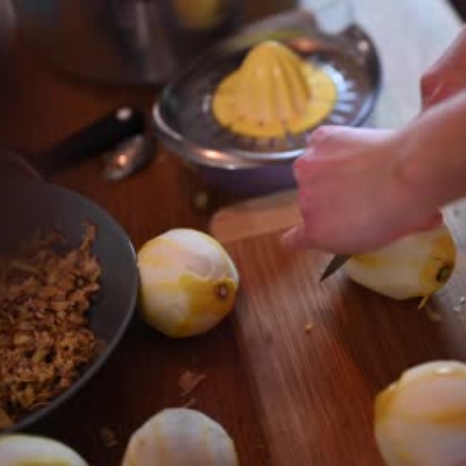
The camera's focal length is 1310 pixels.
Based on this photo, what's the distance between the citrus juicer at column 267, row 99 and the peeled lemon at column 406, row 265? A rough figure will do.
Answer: Looks like 189 millimeters.
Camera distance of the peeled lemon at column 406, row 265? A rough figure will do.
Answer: The camera is 774 millimeters from the peeled lemon at column 406, row 265.
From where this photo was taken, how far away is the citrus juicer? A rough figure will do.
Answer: Estimated at 894 millimeters.
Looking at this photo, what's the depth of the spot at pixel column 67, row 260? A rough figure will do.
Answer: Roughly 782 millimeters from the viewpoint.
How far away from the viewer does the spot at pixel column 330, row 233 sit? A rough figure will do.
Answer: The depth is 712 millimeters.
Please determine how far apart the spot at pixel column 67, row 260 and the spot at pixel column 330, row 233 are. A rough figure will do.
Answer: Straight line: 177 millimeters.
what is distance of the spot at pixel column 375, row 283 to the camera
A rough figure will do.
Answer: I'd say 787 millimeters.
